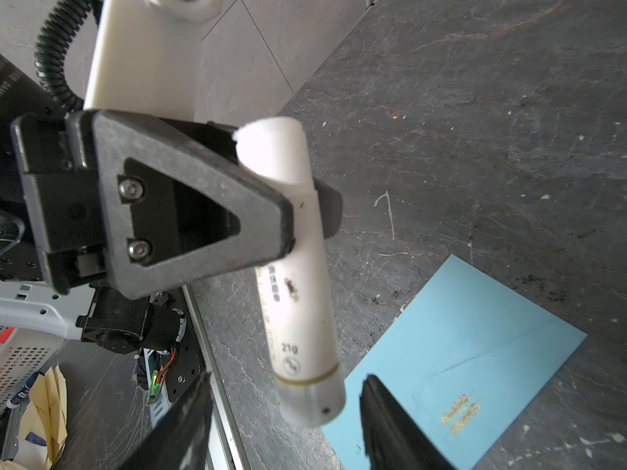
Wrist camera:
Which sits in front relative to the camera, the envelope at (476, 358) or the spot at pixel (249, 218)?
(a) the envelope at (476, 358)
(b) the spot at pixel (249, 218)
(b)
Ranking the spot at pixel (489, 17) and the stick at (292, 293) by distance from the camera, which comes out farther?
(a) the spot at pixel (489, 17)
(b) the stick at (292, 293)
(a)
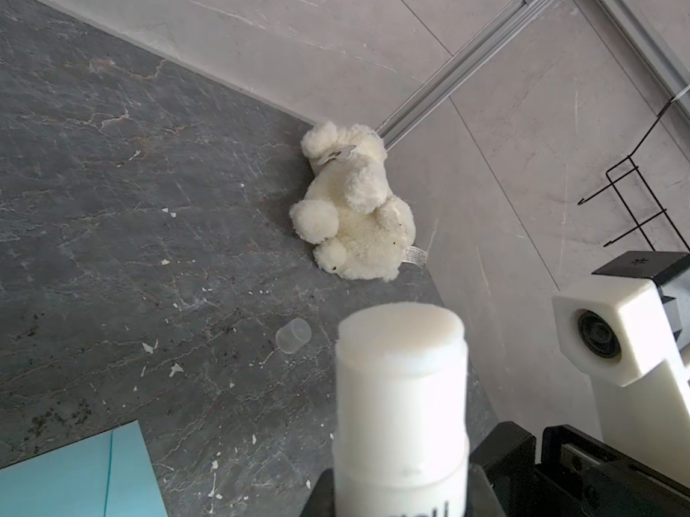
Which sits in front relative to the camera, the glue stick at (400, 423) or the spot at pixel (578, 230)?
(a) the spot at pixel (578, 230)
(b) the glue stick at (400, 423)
(b)
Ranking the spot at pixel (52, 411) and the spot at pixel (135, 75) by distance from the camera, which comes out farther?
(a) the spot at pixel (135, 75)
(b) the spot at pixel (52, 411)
(a)
